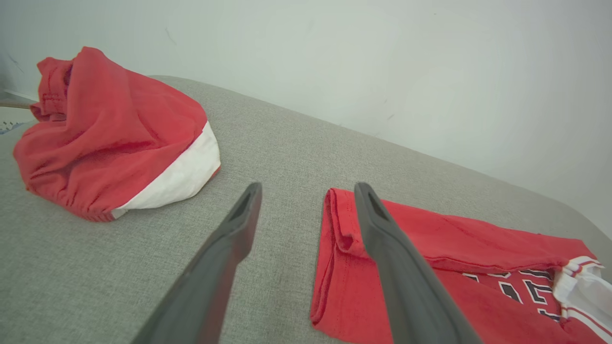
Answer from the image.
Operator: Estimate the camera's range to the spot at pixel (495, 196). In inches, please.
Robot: It's roughly 15.3 in from the lens.
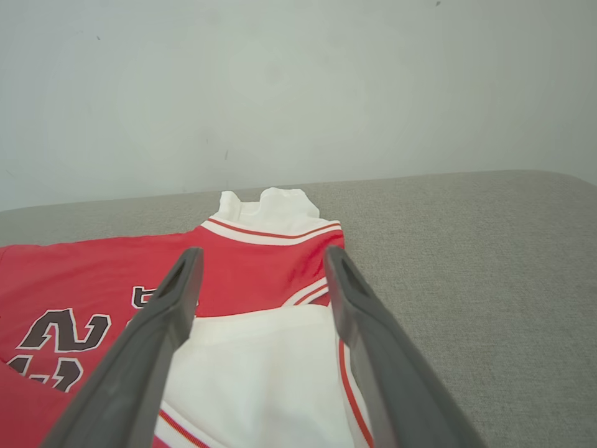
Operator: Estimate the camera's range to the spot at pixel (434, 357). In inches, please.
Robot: It's roughly 7.9 in from the lens.
